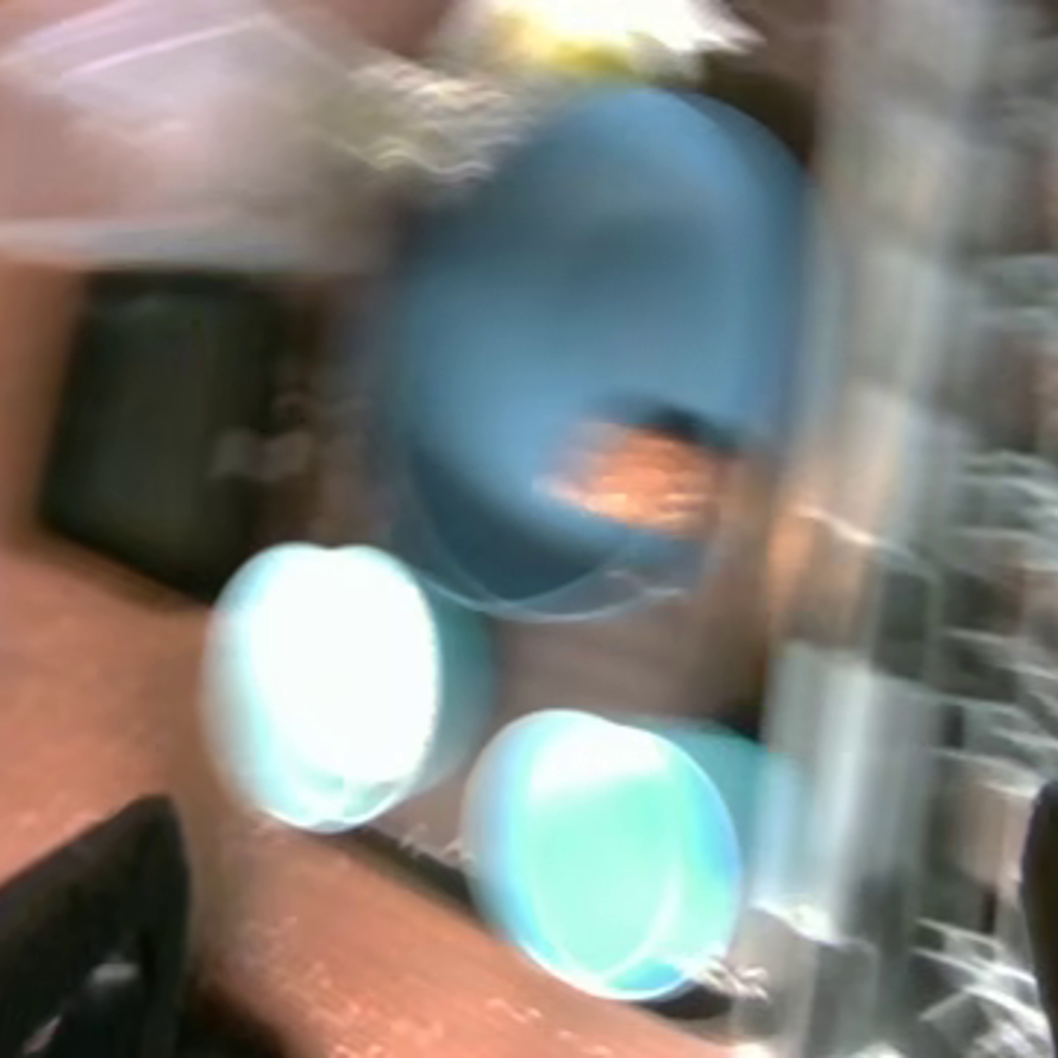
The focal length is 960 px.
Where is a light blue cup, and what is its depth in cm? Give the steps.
Location: (609, 809)
Edge pixels: (571, 981), (642, 724)
Size in the image = √((642 - 571)² + (981 - 724)²) = 267 px
True size ≈ 7.7 cm
Depth = focal length × true size / size in the image = 960 × 7.7 / 267 = 27.7 cm
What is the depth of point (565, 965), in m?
0.280
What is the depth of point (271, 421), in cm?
54.2
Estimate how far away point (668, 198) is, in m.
0.382
